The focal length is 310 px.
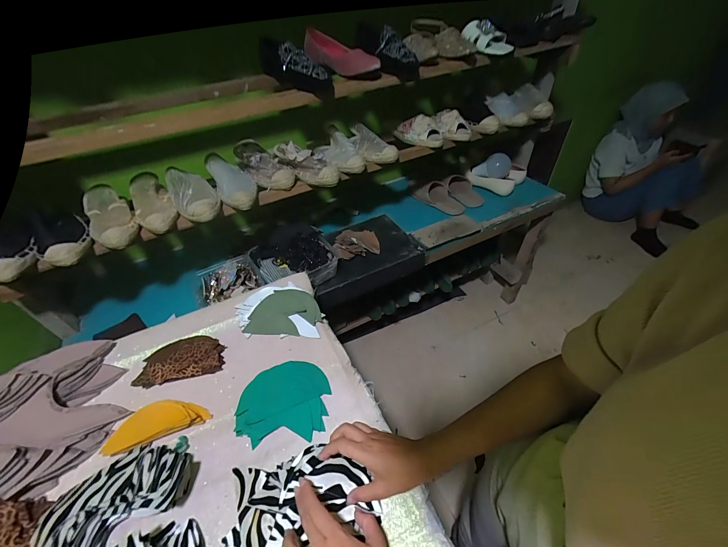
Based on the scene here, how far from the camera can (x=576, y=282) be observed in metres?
1.532

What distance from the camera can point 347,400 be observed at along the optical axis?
503 mm

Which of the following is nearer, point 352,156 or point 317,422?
point 317,422

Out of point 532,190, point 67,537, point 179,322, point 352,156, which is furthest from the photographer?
point 532,190

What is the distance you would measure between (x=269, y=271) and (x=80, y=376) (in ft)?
1.297

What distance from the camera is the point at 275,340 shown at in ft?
1.904

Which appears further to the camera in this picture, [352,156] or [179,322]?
[352,156]

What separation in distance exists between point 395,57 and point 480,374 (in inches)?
44.41

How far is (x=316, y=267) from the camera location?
2.583 feet

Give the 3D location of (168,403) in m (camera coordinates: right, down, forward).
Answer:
(-0.306, 0.203, 0.485)

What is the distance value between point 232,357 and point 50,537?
28.1 cm

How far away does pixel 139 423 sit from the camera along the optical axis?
465 millimetres

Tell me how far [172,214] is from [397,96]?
0.583 m

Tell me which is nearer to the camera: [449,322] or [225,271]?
[225,271]

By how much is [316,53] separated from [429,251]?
0.579 m

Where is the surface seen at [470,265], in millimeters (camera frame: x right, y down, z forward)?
(446, -33, 1297)

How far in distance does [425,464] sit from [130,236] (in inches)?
25.58

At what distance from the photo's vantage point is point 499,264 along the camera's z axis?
1.380 meters

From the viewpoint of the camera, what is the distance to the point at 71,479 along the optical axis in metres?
0.430

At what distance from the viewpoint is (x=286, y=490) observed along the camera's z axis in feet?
1.265

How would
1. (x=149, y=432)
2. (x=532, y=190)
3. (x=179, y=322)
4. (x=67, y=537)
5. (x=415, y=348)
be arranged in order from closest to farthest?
(x=67, y=537) < (x=149, y=432) < (x=179, y=322) < (x=532, y=190) < (x=415, y=348)

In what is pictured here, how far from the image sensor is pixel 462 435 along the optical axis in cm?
36.9

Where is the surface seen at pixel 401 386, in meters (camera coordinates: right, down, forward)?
(0.149, 0.446, 1.226)
